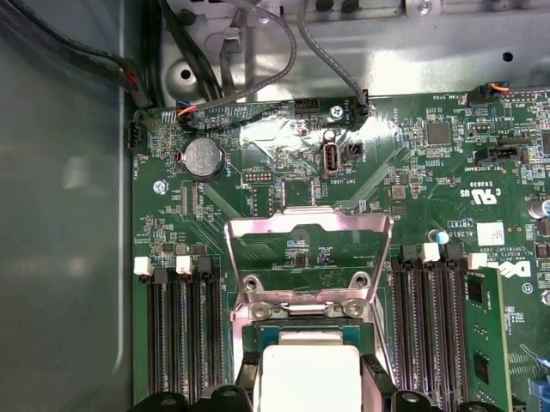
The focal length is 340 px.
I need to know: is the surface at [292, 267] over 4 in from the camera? yes
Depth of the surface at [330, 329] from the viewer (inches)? Roughly 5.9 in.
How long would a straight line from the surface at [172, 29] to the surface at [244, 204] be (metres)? Roughly 0.115 m.
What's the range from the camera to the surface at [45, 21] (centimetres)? I'd say 11.4 cm.
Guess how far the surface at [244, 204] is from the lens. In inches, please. About 7.0 in.
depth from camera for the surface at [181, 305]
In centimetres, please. I'd estimate 17.0 cm.
